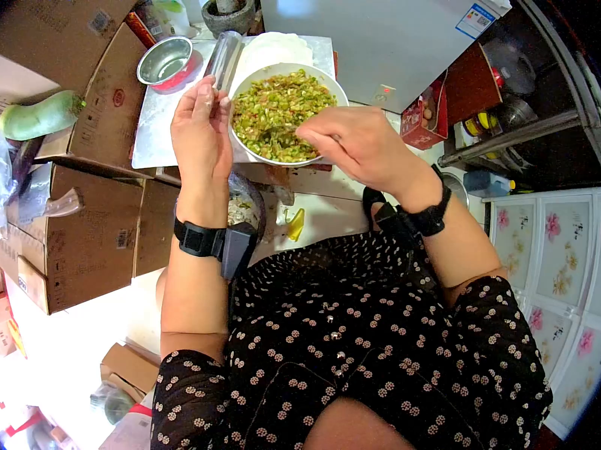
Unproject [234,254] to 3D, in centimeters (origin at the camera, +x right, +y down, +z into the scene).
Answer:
(-7.4, 3.3, 25.3)

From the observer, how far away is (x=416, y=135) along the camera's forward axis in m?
0.713

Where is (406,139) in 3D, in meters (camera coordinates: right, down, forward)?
(0.415, -0.332, 0.791)

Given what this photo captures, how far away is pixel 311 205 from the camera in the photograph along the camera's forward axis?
846 millimetres

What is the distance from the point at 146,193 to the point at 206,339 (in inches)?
18.44

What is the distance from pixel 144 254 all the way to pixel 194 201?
459mm

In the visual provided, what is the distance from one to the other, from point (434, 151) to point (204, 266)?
3.316 ft

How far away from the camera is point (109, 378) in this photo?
58.4cm

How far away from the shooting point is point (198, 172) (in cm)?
23.1

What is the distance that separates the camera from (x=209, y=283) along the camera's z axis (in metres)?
0.266

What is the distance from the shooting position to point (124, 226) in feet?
1.488

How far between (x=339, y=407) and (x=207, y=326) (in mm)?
190

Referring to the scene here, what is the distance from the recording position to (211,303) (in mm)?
265

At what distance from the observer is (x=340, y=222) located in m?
0.880

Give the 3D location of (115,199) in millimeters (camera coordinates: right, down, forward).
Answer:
(-434, -62, 417)

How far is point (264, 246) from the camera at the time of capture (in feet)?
2.526

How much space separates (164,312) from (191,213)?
145 mm
